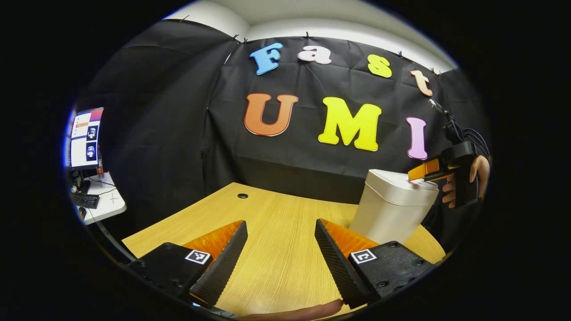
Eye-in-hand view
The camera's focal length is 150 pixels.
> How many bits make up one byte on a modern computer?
Eight bits
> What depth would a depth sensor at the camera report for the garbage bin near (390, 209) (inches)?
9.3 inches or so.
> What's the range from the camera to the wooden desk near (267, 231) (inches)?
16.6 inches or so.
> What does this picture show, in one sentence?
It shows a gripper's view of a wooden table with a white container on it, in front of a black cloth backdrop decorated with colorful letters.
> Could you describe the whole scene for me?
A wide fisheye view looks over a light wooden table with two gripper fingers reaching in from the bottom. A white container stands on the right side of the table, near a hand and another black and orange device. Behind it hangs black fabric with colorful letters, and a screen is visible at the far left.
> Find the distance between the spot at (203, 180) and the camera. Measure in inches.
32.3 inches or so.
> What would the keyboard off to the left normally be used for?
Typing on a computer
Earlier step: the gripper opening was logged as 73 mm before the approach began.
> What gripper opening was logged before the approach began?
The logged gripper opening was 73 mm.
